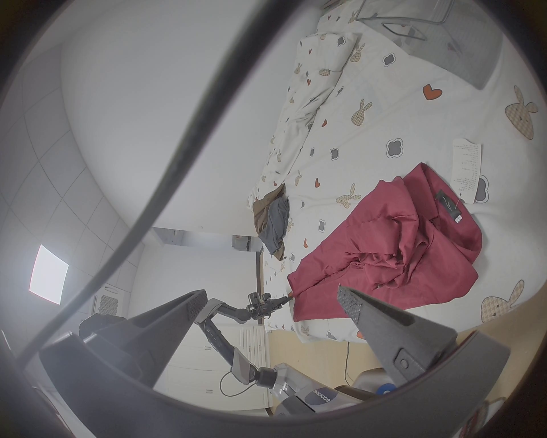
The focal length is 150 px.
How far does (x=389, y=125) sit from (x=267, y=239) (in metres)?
0.803

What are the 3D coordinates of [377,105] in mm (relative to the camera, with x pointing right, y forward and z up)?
(265, 265, 290)

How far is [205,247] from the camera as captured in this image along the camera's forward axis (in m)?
3.283

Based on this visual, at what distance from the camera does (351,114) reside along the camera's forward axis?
36.5 centimetres

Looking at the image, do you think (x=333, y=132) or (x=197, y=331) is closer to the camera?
(x=333, y=132)

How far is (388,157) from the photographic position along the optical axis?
0.258 m

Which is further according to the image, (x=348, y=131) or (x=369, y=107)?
(x=348, y=131)

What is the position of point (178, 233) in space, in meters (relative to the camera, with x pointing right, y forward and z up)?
(-2.528, 3.516, -0.374)

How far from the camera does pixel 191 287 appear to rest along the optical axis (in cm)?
260.5

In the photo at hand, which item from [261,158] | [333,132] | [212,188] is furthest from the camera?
[212,188]

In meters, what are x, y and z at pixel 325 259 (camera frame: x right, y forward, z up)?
(0.159, 0.424, -0.121)

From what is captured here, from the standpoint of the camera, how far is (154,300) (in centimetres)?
225.4

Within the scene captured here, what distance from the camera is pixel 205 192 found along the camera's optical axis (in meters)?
1.744

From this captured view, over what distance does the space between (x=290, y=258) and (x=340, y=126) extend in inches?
24.94

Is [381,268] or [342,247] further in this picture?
[342,247]

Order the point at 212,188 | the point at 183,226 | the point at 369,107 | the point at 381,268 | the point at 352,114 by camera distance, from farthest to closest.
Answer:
the point at 183,226 > the point at 212,188 > the point at 352,114 > the point at 369,107 > the point at 381,268

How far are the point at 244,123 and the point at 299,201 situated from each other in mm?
891

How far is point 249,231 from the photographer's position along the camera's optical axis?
8.405ft

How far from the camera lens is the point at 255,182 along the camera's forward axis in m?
1.643

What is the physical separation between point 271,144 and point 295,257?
0.995 m

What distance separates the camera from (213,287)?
276.0 cm

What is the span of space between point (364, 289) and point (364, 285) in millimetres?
10

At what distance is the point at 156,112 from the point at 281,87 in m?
1.056
